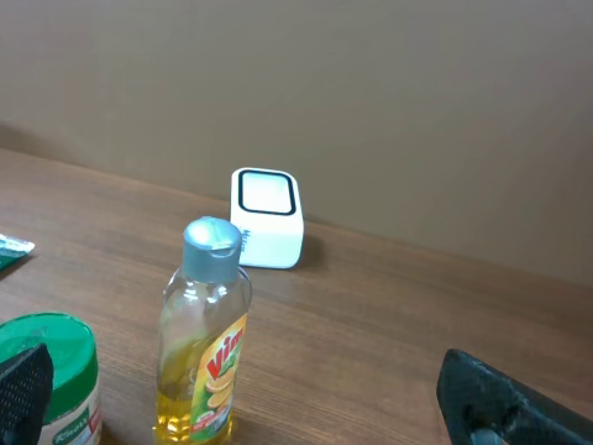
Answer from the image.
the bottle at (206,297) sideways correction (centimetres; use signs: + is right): -2.1
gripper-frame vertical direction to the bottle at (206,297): down
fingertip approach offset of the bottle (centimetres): 10.3
